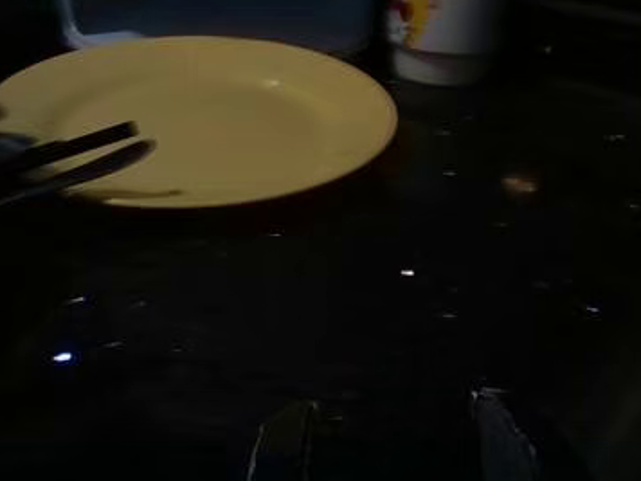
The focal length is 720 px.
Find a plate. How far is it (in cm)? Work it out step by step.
Position in the image: (252, 119)
Edges: (17, 133), (394, 109)
Size in the image = sqrt((394 - 17)**2 + (133 - 109)**2) = 378 px
True size ~ 19.7 cm
Depth = focal length * true size / size in the image = 720 * 19.7 / 378 = 37.5 cm
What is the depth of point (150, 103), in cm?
41.6
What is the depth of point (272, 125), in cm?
40.1
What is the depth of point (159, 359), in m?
0.242
